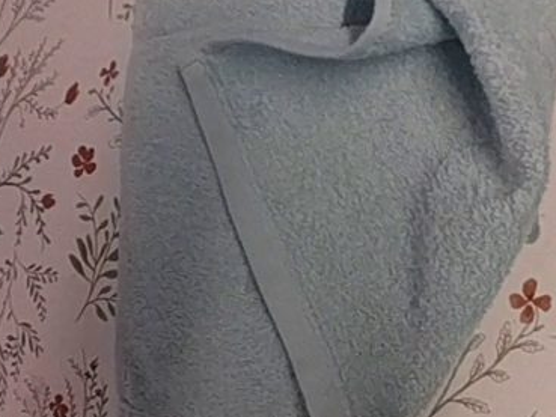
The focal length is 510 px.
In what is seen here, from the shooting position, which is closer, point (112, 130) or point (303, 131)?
point (303, 131)

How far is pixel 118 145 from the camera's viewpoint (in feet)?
0.78

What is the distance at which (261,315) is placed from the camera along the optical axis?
0.662 ft

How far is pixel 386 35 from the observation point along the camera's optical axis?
161 millimetres

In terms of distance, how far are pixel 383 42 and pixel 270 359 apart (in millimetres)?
127

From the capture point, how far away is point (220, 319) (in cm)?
20.8

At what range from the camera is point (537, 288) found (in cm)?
16.3

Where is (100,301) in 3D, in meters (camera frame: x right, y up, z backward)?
(-0.085, -0.044, -0.233)

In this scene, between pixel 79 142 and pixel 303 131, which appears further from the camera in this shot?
pixel 79 142

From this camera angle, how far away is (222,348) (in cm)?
20.7

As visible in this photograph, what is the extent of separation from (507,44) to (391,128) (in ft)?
0.18

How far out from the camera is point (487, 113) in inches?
6.50

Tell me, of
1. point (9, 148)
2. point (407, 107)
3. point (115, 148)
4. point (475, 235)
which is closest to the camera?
point (475, 235)

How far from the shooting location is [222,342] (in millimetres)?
207

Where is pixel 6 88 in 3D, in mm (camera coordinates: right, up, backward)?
(-165, 71, -277)

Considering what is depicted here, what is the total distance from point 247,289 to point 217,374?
0.04 m

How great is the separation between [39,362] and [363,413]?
17.2 centimetres

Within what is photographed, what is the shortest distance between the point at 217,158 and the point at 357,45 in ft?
0.26

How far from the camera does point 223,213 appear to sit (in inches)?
8.34

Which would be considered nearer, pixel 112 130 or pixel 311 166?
pixel 311 166

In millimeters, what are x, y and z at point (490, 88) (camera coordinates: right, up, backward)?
(66, 38, -149)

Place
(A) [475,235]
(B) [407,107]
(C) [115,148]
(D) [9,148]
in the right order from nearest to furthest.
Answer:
(A) [475,235] → (B) [407,107] → (C) [115,148] → (D) [9,148]

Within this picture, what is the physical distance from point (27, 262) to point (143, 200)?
8.5cm
